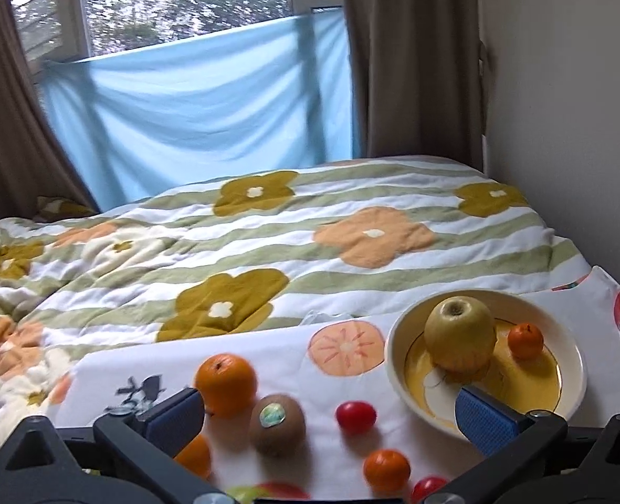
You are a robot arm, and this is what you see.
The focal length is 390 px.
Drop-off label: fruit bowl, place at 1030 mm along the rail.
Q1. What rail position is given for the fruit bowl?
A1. The fruit bowl's rail position is 1030 mm.

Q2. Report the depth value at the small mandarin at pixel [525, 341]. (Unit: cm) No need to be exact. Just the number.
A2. 34

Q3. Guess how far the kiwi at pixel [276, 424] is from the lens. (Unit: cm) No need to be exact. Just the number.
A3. 29

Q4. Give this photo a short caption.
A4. Robot gripper over fruit beside a bed

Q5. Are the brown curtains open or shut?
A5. The brown curtains are open, drawn to the sides of the window.

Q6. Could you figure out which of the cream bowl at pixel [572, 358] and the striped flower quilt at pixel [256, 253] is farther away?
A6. striped flower quilt

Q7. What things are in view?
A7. Fruit, a bowl, a tablecloth, a quilt, curtains, a window, gripper fingers

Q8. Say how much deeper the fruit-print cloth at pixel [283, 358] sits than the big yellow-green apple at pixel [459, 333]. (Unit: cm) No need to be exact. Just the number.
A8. 8

